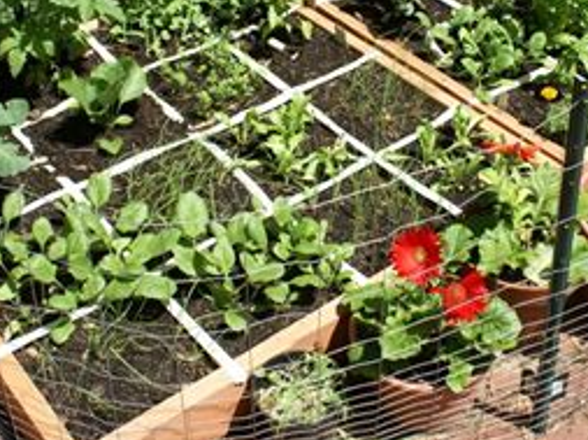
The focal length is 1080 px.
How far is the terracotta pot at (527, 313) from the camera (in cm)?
302.0
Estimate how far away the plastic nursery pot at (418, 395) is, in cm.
276.4
